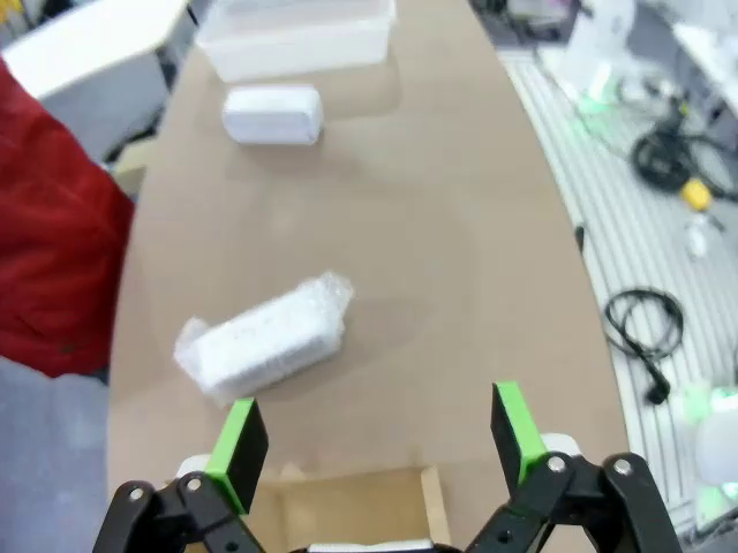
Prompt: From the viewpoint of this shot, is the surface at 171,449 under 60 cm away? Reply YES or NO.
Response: YES

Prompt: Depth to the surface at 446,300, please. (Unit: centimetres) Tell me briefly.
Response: Roughly 46.5 cm from the viewpoint.

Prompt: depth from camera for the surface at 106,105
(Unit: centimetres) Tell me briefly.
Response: Approximately 204.8 cm.

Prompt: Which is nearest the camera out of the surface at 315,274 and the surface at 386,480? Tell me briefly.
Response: The surface at 386,480 is closest.

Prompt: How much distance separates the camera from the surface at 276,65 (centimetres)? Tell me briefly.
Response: It's 62.2 cm away.

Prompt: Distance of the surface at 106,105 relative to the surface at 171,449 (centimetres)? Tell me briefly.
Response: About 252.1 cm.

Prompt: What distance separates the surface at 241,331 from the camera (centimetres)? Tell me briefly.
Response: About 37.8 cm from the camera.

